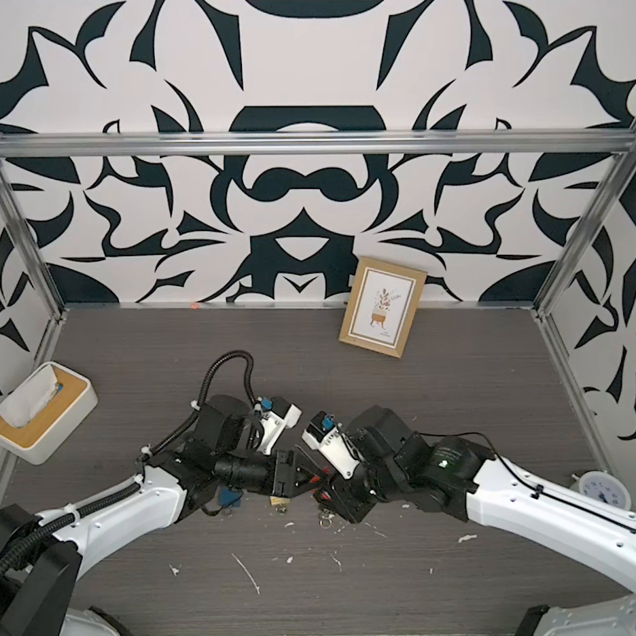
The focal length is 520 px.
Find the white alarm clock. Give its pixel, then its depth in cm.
(605, 485), 92.4 cm
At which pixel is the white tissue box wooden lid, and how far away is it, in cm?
(28, 423), 97.2 cm
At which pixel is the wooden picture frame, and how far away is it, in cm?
(384, 304), 111.6 cm
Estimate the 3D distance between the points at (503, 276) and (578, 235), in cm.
17.6
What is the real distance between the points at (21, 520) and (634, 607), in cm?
60.5
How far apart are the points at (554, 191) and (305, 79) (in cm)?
55.9
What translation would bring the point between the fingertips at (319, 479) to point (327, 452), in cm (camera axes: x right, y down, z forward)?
0.4, -5.7, -8.3
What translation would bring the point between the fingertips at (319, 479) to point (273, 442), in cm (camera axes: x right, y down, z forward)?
-7.1, -6.4, -4.7
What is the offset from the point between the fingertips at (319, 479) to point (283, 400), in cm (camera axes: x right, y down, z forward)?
-5.6, -12.2, 0.0
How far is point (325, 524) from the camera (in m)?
0.902
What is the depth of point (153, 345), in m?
1.194
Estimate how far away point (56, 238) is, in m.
1.137
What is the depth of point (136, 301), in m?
1.281
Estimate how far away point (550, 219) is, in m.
1.115
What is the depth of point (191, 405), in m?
0.684
